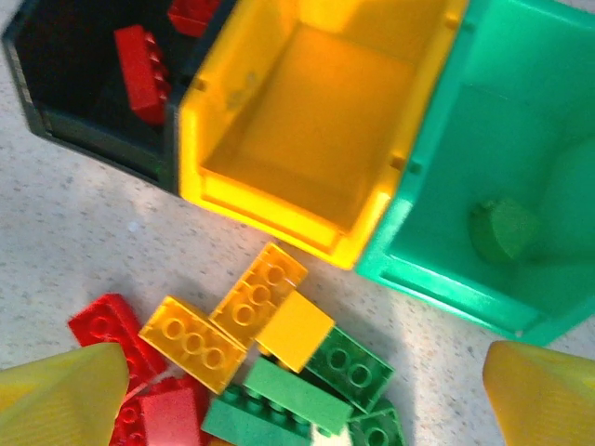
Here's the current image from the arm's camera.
Q: If the image's left-right axis were kept as is, which side of the small green brick at pixel (341, 362) would the yellow brick at pixel (178, 330) be on: left or right?
[1] right
[2] left
A: 2
Q: As seen from the camera, a string stretched from the gripper to the yellow brick at pixel (178, 330) would run in which direction, left or right?
[1] left
[2] right
A: 1
